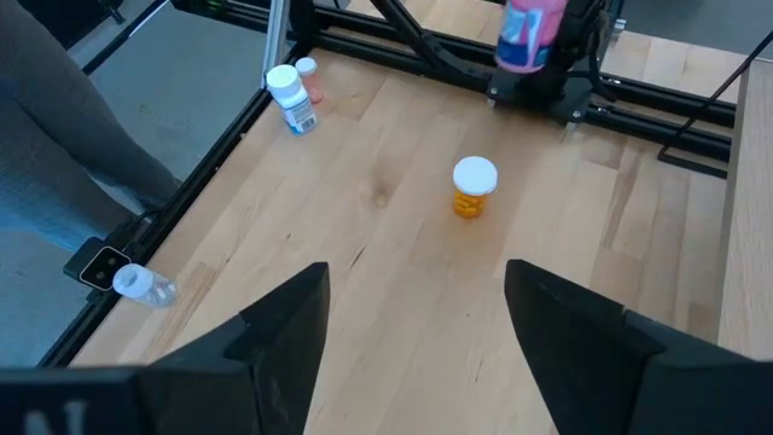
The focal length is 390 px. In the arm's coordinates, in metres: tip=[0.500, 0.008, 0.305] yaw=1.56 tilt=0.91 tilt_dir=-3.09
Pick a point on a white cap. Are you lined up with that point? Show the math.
White cap: at (475, 187)
Where the gripper would land if lowered straight down: (421, 400)
Error right in the picture ≈ 0.063 m
Error up in the picture ≈ 0.189 m
Picture right, in the arm's axes = (cos(yaw), sin(yaw)) = (cos(1.56), sin(1.56)) = (0.011, 1.000)
Picture up, in the arm's axes = (-sin(yaw), cos(yaw)) = (-1.000, 0.011)
Move = error right × picture right + error up × picture up = 0.063 × (0.011, 1.000) + 0.189 × (-1.000, 0.011) = (-0.188, 0.065) m
Goal = tip + move = (0.500, 0.008) + (-0.188, 0.065) = (0.312, 0.073) m
Length of the move = √((-0.188)² + 0.065²) = 0.199 m
Lined up (within 0.02 m)? 0.199 ≥ 0.02, so no
